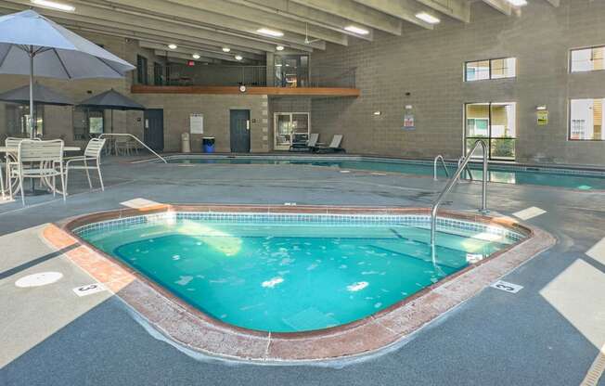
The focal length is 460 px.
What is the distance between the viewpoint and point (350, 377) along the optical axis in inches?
68.4

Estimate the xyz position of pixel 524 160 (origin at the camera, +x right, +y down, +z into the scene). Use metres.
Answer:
(6.36, -0.92, 13.25)

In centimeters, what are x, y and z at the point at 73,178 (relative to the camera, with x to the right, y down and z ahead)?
(-418, -26, 845)

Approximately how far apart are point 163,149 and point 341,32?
814 cm

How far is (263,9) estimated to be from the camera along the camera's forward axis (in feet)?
39.9

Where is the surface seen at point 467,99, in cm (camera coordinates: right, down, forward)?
(509, -288, 1431)

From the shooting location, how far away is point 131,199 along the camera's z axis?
5902 millimetres

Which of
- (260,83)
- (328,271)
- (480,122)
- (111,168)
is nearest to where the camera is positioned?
(328,271)

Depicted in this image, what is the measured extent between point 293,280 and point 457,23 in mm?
12960

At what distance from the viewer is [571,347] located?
6.45 feet

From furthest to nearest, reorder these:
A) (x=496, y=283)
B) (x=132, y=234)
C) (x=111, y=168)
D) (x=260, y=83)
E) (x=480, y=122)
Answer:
(x=260, y=83)
(x=480, y=122)
(x=111, y=168)
(x=132, y=234)
(x=496, y=283)

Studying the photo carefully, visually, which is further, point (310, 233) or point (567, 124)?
point (567, 124)

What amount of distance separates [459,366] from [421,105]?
47.8ft

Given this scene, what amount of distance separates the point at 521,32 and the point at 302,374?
13.6 metres

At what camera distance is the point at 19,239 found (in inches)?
148

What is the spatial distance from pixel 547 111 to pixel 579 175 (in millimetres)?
2647

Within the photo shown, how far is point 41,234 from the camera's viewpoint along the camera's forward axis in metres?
3.93

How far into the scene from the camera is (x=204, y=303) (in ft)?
10.7

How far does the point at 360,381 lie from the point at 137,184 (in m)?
6.64

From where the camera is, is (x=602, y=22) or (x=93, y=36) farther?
(x=93, y=36)

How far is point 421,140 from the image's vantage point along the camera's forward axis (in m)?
15.7

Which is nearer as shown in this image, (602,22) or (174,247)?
(174,247)

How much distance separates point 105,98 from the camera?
1398 cm
